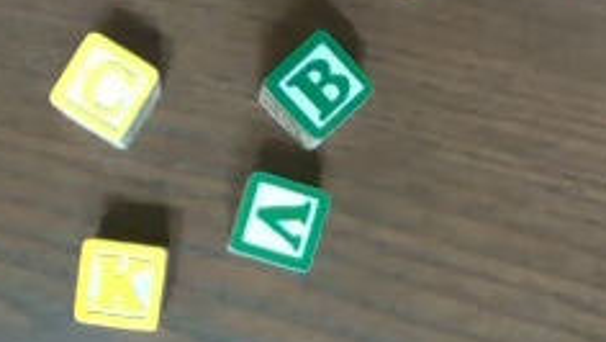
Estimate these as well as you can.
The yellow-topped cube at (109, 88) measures 1.3 inches across.
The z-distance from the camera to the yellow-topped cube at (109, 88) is 11.8 inches.
